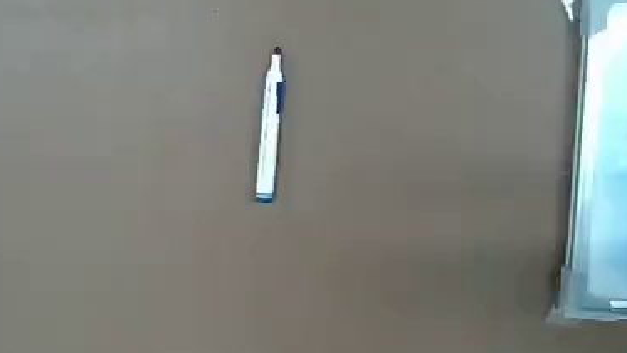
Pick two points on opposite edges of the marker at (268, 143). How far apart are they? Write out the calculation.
Physical size ≈ 13.6 cm
Edges: (264, 202), (277, 48)
Size in the image = √((277 − 264)² + (202 − 48)²) = 155 px
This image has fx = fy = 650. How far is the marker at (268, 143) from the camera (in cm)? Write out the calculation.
Depth = focal length × physical size ÷ size in the image = 650 × 13.6 ÷ 155 = 57.0 cm
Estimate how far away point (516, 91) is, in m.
0.575
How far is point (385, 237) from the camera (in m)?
0.591
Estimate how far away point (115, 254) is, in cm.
60.0
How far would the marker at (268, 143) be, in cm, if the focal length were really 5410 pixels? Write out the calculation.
Depth = focal length × physical size ÷ size in the image = 5410 × 13.6 ÷ 155 = 474.7 cm
